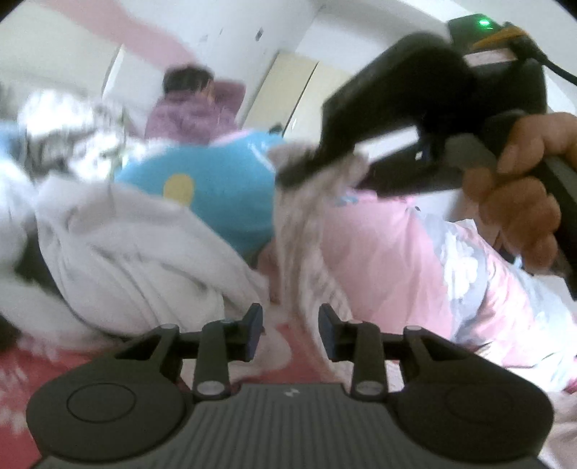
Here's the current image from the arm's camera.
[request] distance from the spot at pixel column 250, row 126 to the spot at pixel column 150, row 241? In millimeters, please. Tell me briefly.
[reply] Somewhere around 2099 mm.
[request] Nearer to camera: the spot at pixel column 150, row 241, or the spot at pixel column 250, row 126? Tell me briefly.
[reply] The spot at pixel column 150, row 241 is nearer.
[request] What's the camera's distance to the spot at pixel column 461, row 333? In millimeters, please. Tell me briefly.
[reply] It's 480 mm away.
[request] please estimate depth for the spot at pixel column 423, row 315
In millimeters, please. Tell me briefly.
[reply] Maybe 411 mm.
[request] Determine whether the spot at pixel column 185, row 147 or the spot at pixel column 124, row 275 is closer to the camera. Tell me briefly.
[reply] Going with the spot at pixel column 124, row 275.
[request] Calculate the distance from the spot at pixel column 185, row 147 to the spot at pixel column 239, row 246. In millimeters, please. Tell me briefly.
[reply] My estimate is 221 mm.
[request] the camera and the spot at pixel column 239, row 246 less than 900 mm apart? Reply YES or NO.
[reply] YES
